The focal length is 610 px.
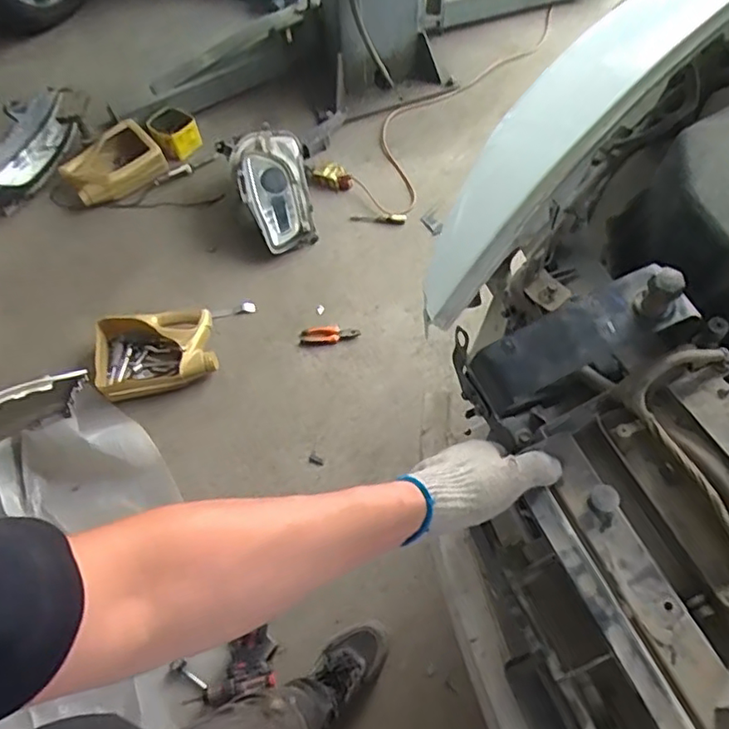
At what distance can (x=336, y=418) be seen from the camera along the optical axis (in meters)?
1.509

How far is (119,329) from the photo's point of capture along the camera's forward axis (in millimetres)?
1561

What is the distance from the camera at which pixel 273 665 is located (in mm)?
1201

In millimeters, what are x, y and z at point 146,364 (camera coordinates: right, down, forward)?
(-565, -1, 1573)

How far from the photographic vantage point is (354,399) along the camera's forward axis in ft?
5.003

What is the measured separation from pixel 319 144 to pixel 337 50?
11.74 inches

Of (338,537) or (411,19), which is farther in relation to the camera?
(411,19)

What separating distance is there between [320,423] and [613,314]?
1064mm

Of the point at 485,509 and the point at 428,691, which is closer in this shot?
the point at 485,509

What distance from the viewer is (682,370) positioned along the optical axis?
0.573m

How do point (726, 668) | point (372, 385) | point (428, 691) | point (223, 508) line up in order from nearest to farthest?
point (223, 508) → point (726, 668) → point (428, 691) → point (372, 385)

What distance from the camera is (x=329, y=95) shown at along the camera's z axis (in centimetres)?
221.7

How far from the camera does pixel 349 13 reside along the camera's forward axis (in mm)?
1754

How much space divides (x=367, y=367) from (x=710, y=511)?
110.3 centimetres

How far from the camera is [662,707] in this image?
419 mm

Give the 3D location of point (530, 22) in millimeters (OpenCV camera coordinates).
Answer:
(608, -1248, 2216)

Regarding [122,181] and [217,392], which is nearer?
[217,392]

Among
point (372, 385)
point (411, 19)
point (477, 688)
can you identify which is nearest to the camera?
point (477, 688)

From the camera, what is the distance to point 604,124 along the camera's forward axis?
55.1 cm

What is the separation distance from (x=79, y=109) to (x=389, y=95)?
97.3 centimetres

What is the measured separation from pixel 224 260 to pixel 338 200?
383mm

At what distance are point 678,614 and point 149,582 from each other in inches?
15.19

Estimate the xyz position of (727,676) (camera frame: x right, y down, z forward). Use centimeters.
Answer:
(26.0, 22.3, 43.4)
